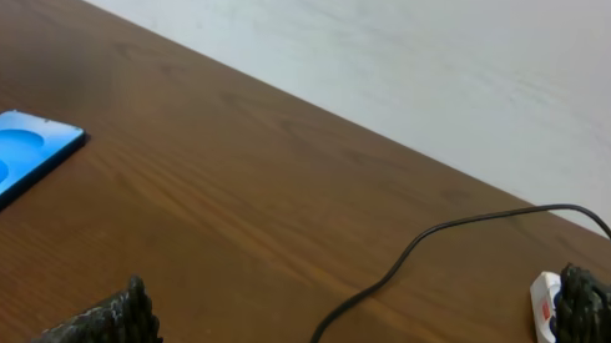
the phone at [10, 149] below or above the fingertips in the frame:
Above
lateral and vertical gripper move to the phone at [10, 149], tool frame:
Left by 28.1cm, down by 5.0cm
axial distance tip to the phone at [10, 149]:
23.6cm
